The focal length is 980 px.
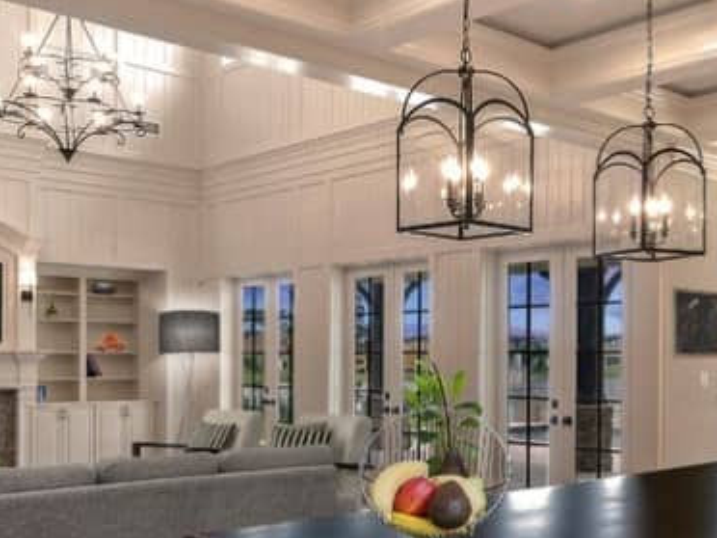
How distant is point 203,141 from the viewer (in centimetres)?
1197

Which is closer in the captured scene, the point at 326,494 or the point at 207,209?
the point at 326,494

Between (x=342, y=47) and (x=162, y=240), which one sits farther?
(x=162, y=240)

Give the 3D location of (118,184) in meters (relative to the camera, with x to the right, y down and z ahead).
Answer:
(-2.64, -0.91, 11.43)

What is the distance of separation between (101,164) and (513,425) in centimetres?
575

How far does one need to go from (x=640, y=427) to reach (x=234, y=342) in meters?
5.53

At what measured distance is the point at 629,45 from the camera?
5.47 m

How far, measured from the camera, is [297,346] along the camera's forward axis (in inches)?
396

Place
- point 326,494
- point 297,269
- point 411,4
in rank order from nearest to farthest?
1. point 411,4
2. point 326,494
3. point 297,269

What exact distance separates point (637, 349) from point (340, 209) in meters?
3.60

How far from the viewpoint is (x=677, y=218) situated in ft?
11.9

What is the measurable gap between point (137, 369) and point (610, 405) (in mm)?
6394

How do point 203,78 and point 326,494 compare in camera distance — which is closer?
point 326,494

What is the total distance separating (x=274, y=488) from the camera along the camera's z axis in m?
5.51

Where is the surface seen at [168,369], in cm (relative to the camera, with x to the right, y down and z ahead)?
(-216, 118, 1151)

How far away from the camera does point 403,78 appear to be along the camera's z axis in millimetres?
5430

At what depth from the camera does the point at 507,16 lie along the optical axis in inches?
210

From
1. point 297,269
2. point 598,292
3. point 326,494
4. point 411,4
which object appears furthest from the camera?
point 297,269

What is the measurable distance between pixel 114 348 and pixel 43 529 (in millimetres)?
7073

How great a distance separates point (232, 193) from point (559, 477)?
5477 mm

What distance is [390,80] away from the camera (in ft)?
17.7

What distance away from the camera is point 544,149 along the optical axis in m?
7.73

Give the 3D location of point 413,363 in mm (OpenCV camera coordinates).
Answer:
(520, 881, 9033)
